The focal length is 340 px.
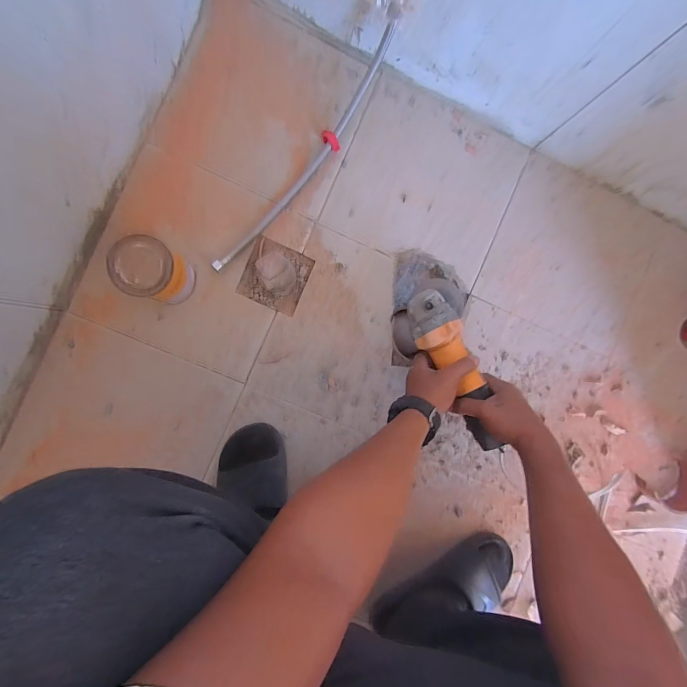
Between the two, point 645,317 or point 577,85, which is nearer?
point 577,85

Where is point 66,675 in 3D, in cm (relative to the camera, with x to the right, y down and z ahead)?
(-12.7, 15.2, 15.4)

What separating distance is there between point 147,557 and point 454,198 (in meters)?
0.64

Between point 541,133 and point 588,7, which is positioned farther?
point 541,133

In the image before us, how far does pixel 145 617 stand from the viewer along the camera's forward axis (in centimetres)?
18.2

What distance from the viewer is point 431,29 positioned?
0.50 meters

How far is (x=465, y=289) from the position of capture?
611 mm

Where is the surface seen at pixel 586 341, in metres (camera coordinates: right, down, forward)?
(0.454, -0.004, 0.639)

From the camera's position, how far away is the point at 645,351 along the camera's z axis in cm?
66.7

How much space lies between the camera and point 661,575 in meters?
0.65

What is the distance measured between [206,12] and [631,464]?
1.10 metres

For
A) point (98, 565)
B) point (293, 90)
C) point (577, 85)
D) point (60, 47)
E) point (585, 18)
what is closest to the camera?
point (98, 565)

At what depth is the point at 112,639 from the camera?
16.7cm

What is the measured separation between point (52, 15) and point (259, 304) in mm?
383

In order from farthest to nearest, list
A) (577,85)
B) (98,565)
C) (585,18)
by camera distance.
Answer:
(577,85) → (585,18) → (98,565)

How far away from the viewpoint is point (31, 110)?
368 mm

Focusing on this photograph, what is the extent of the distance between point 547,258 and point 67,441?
867 mm

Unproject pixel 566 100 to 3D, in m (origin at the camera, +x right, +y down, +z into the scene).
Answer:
(0.339, -0.369, 0.522)

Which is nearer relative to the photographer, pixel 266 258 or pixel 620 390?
pixel 266 258

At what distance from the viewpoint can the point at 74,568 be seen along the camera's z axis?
16.1 centimetres

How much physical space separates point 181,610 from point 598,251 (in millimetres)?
793

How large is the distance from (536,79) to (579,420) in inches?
22.45

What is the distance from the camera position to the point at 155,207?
0.55 m
